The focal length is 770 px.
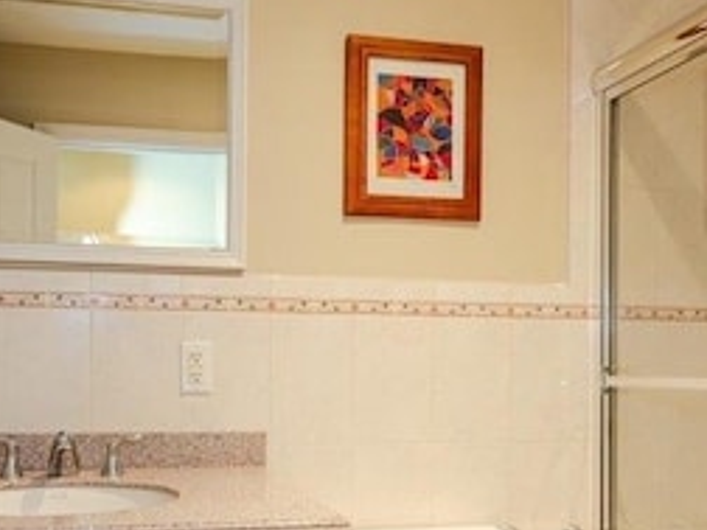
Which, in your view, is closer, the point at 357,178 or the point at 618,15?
the point at 357,178

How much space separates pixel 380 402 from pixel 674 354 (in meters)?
0.76

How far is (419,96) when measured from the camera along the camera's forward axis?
190 centimetres

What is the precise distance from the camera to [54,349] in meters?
1.55

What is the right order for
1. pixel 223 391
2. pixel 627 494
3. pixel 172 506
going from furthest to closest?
pixel 627 494 → pixel 223 391 → pixel 172 506

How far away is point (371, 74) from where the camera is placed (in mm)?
1864

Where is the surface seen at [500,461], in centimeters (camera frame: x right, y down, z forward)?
(34, 48, 187)

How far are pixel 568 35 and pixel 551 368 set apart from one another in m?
0.82

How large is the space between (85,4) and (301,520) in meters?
1.20

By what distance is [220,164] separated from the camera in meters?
1.70

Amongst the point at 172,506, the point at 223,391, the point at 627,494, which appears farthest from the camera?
the point at 627,494

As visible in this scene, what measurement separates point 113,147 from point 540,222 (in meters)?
1.03

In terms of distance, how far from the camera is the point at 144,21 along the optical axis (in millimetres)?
1703

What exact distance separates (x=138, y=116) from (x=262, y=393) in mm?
662

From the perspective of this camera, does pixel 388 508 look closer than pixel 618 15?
Yes

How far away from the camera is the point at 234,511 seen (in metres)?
1.15

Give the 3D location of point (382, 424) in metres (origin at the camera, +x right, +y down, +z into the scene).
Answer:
(0.06, 0.37, 1.78)

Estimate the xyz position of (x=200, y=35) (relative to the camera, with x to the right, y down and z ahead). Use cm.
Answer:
(-35, -50, 174)

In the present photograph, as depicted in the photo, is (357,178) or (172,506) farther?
(357,178)

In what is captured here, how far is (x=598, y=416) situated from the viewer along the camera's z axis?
1985 mm

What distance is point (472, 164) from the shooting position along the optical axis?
6.34 feet

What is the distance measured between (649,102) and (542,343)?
0.63 metres

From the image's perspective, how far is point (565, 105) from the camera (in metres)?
2.06
